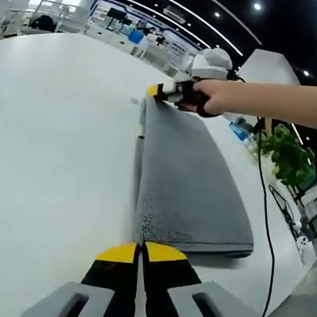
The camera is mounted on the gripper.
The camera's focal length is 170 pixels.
The white desk at [10, 149] sits 11 centimeters from the camera.
From where the picture was taken, the surface at [158, 88] is about 34 centimeters away.
Between the surface at [136, 93] and the surface at [258, 221], the greater distance from the camera belongs to the surface at [136, 93].
Between the surface at [256, 73] and the surface at [224, 70], the greater distance from the camera belongs to the surface at [256, 73].
The surface at [126, 56] lies at roughly 76 centimeters from the camera.
The distance between the lens and the surface at [10, 157] is 10 centimeters.
The Euclidean distance from the surface at [136, 93] to the surface at [224, 70] measures 21 centimeters.
